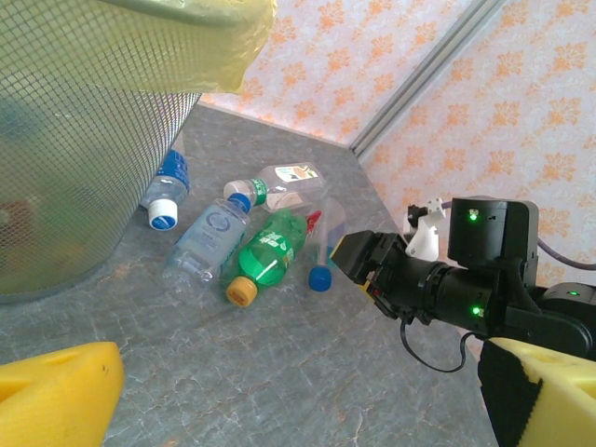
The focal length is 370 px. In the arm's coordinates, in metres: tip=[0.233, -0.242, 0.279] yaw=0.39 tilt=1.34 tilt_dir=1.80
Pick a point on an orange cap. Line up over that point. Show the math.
Orange cap: pixel (240, 292)
Where the gripper would land: below the image
Offset right in the image ~ 0.077 m
Offset up in the image ~ 0.192 m
Image right, in the arm's axes = (cos(yaw), sin(yaw)) = (cos(0.39), sin(0.39)) = (0.925, 0.380)
Image up, in the arm's axes = (-sin(yaw), cos(yaw)) = (-0.380, 0.925)
Move = offset right * image right + offset up * image up = 0.077 * (0.925, 0.380) + 0.192 * (-0.380, 0.925) = (-0.002, 0.207) m
Target = tip + move = (0.233, -0.242) + (-0.002, 0.207) = (0.231, -0.035) m
Distance to move = sqrt((-0.002)**2 + 0.207**2) = 0.207 m
Lined up to begin with (within 0.02 m)? 0.207 >= 0.02, so no
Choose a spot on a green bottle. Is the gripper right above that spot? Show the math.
Green bottle: pixel (265, 258)
Where the gripper would land: below the image
Offset right in the image ~ 0.095 m
Offset up in the image ~ 0.240 m
Image right, in the arm's axes = (cos(yaw), sin(yaw)) = (cos(0.39), sin(0.39)) = (0.925, 0.380)
Image up, in the arm's axes = (-sin(yaw), cos(yaw)) = (-0.380, 0.925)
Move = offset right * image right + offset up * image up = 0.095 * (0.925, 0.380) + 0.240 * (-0.380, 0.925) = (-0.003, 0.258) m
Target = tip + move = (0.233, -0.242) + (-0.003, 0.258) = (0.230, 0.016) m
Distance to move = sqrt((-0.003)**2 + 0.258**2) = 0.258 m
Lined up (within 0.02 m)? 0.258 >= 0.02, so no
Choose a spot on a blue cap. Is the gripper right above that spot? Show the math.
Blue cap: pixel (319, 277)
Where the gripper would land: below the image
Offset right in the image ~ 0.182 m
Offset up in the image ~ 0.261 m
Image right, in the arm's axes = (cos(yaw), sin(yaw)) = (cos(0.39), sin(0.39)) = (0.925, 0.380)
Image up, in the arm's axes = (-sin(yaw), cos(yaw)) = (-0.380, 0.925)
Move = offset right * image right + offset up * image up = 0.182 * (0.925, 0.380) + 0.261 * (-0.380, 0.925) = (0.069, 0.311) m
Target = tip + move = (0.233, -0.242) + (0.069, 0.311) = (0.302, 0.069) m
Distance to move = sqrt(0.069**2 + 0.311**2) = 0.319 m
Lined up (within 0.02 m)? 0.319 >= 0.02, so no
